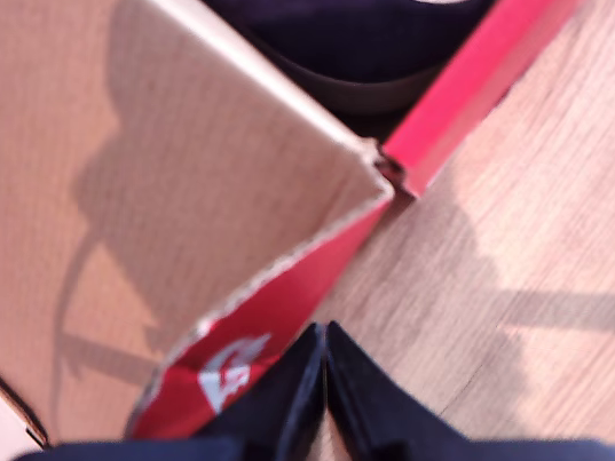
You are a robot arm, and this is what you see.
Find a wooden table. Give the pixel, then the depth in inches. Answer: (550, 231), 7.1in
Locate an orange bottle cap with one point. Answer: not in this picture
